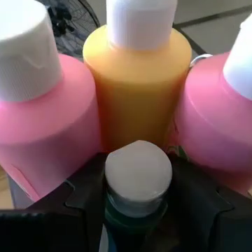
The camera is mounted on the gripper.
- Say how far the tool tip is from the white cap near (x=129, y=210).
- 2.5 cm.
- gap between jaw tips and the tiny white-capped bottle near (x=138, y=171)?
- 2.4 cm.
